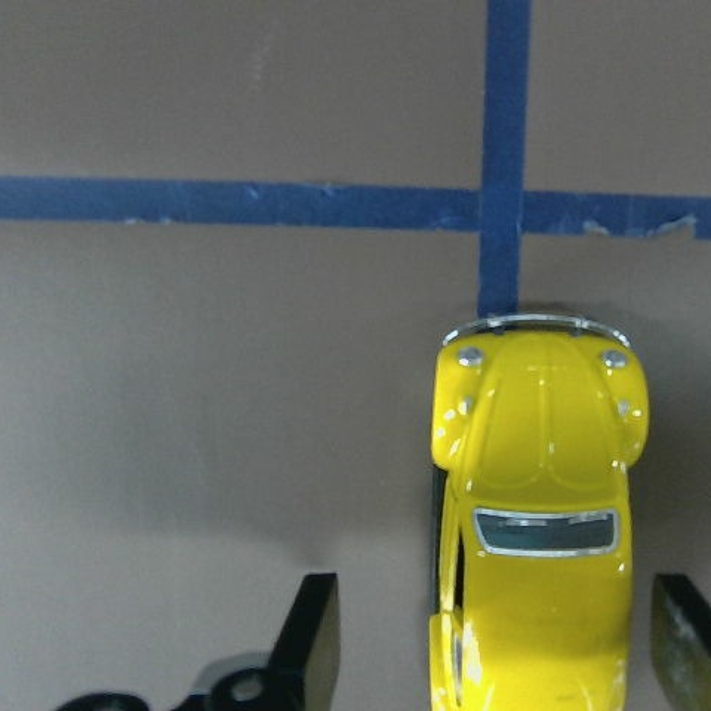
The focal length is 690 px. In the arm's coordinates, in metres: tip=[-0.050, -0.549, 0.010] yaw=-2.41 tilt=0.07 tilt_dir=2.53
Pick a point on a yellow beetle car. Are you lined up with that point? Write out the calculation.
Yellow beetle car: pixel (544, 489)
Where the gripper would land: (492, 603)
Error right in the image: about 0.010 m
Error up in the image: about 0.032 m
Image right, in the arm's axes = (cos(yaw), sin(yaw)) = (cos(-2.41), sin(-2.41)) = (-0.744, -0.668)
Image up, in the arm's axes = (-sin(yaw), cos(yaw)) = (0.668, -0.744)
Move = error right * image right + error up * image up = 0.010 * (-0.744, -0.668) + 0.032 * (0.668, -0.744) = (0.014, -0.030) m
Target = tip + move = (-0.050, -0.549) + (0.014, -0.030) = (-0.036, -0.579) m
Length of the move = sqrt(0.014^2 + (-0.030)^2) = 0.033 m
Lined up (within 0.02 m)? 0.033 >= 0.02, so no
